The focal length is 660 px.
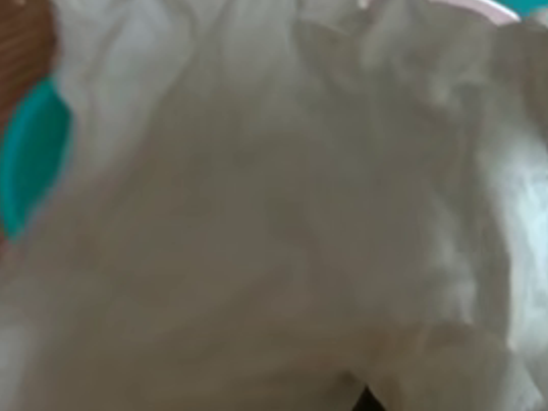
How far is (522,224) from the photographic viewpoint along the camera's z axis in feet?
0.253

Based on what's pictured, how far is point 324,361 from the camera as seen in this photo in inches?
3.71

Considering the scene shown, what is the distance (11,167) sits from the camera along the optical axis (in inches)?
9.75

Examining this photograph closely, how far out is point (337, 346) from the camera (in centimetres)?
9.3

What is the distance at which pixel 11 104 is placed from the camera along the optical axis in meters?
0.259
